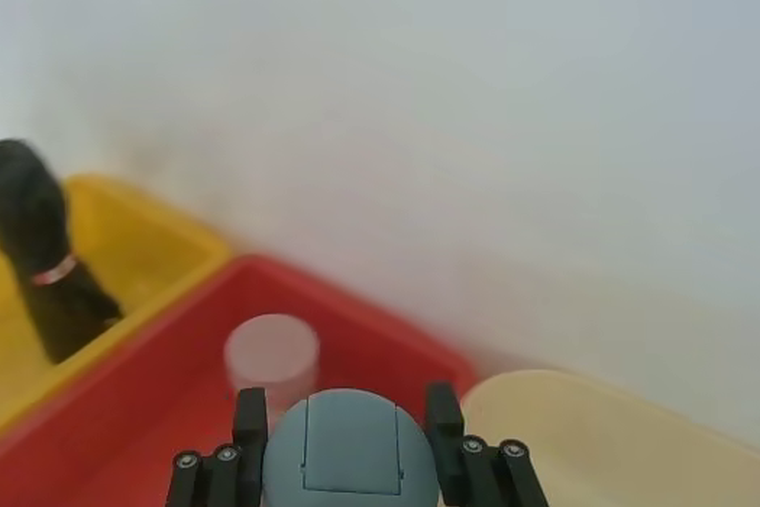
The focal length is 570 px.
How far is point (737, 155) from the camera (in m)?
0.213
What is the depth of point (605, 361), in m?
0.302
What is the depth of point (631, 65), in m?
0.216
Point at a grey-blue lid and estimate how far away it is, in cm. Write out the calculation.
Location: (346, 457)
Edges: (264, 463), (433, 455)
Apparent span = sqrt((433 - 264)^2 + (463 - 455)^2) = 169 px
Real span ≈ 4.6 cm
Depth = focal length * real span / apparent span = 570 * 4.6 / 169 = 15.5 cm
